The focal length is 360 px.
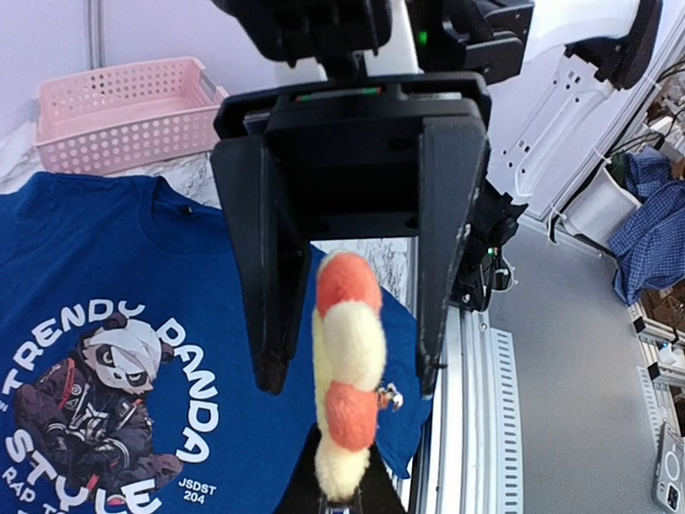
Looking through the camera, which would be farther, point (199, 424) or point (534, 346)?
point (534, 346)

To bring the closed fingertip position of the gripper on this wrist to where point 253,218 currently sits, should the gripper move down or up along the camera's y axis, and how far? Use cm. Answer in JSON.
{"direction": "up", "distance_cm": 6.2}

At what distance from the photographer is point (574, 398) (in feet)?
1.40

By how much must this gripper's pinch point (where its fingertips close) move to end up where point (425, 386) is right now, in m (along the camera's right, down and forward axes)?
(0.023, -0.016, 0.001)

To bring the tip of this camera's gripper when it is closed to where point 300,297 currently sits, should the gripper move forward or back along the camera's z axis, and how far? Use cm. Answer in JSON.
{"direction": "forward", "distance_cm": 4.3}

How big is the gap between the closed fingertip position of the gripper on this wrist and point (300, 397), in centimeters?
25.1

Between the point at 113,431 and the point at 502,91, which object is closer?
the point at 113,431

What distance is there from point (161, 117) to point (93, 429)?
38.1cm

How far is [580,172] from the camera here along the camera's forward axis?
608 millimetres

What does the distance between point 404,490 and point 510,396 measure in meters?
0.19

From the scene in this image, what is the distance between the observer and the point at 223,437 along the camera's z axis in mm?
282

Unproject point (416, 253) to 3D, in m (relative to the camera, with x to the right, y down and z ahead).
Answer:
(0.111, 0.003, 0.510)

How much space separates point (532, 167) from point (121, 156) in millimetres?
534

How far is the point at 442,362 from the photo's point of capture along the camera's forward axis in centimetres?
41.6

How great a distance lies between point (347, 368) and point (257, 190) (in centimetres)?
6.3

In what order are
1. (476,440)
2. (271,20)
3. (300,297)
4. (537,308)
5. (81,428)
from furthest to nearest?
1. (537,308)
2. (476,440)
3. (81,428)
4. (300,297)
5. (271,20)

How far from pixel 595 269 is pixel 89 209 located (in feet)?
3.04

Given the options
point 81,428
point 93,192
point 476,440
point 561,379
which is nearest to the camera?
point 81,428

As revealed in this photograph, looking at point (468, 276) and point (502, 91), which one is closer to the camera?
point (468, 276)

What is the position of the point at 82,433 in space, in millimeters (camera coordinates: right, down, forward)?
(-223, 158, 236)

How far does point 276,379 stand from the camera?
10.2 cm

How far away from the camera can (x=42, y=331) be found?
0.28m

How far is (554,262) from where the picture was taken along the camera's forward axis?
62.4 centimetres

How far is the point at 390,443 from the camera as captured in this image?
1.034ft

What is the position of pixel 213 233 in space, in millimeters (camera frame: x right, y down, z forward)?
(-149, -21, 417)

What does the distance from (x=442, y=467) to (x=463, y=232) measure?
335 mm

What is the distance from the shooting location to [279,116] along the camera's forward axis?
11.5 cm
